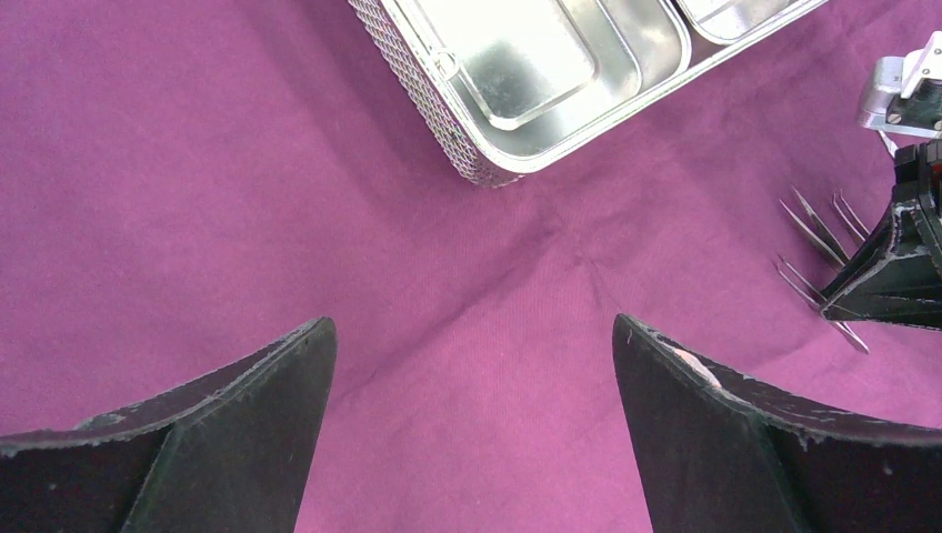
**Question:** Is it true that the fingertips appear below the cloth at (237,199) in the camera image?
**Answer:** yes

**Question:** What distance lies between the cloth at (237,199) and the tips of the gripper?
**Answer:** 7.6 inches

